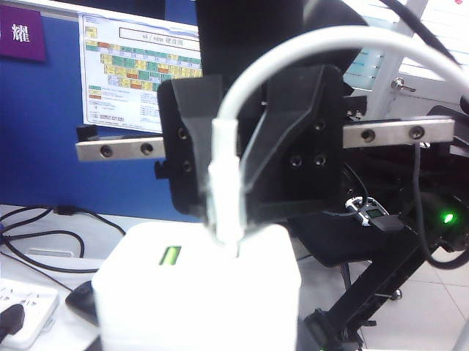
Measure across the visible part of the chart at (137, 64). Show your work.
True size ≈ 20.0 cm
Endpoints: (128, 129), (143, 25)
Size in the image = √((143 − 128)² + (129 − 25)²) = 105 px
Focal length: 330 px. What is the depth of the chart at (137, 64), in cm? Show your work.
Distance from the camera = focal length × true size ÷ size in the image = 330 × 20.0 ÷ 105 = 62.9 cm
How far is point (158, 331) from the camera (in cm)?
7.4
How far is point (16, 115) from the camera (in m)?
0.654
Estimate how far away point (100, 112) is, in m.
0.656
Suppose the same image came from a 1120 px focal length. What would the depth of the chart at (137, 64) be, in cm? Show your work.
Distance from the camera = focal length × true size ÷ size in the image = 1120 × 20.0 ÷ 105 = 213.3 cm
